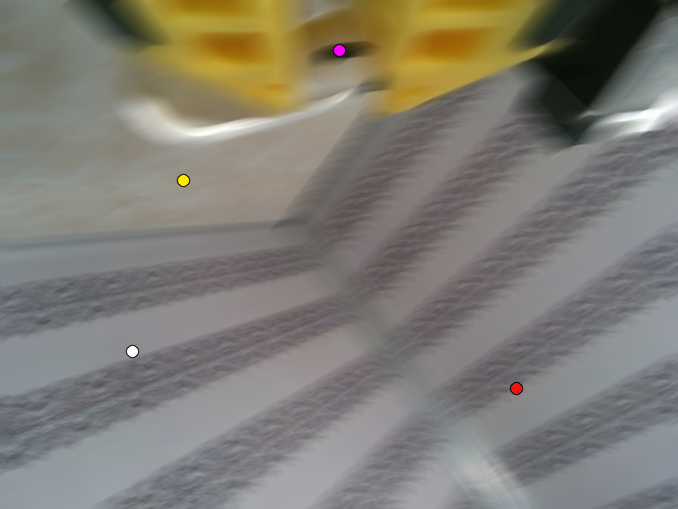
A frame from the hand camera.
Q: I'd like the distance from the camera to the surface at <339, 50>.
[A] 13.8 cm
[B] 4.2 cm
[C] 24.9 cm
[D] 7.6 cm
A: D
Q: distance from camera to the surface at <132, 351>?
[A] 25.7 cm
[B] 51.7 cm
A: B
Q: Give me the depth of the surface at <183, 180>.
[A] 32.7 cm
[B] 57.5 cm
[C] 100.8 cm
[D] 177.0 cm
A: B
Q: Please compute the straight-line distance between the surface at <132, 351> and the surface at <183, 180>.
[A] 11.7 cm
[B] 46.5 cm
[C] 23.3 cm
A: C
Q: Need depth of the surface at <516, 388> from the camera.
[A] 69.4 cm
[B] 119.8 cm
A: A
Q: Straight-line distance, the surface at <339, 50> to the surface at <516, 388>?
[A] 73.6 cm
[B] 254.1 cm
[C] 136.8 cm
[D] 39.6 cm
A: A
